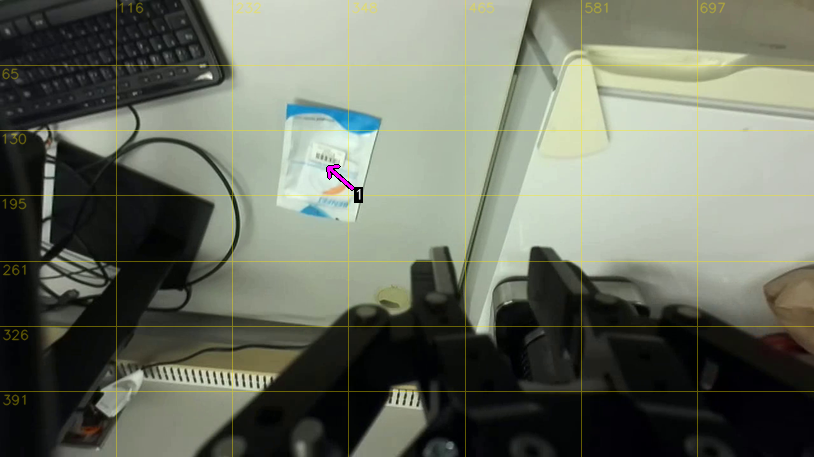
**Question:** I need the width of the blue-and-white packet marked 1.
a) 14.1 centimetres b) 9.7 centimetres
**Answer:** a

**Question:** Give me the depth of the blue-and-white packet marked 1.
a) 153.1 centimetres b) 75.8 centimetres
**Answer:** b

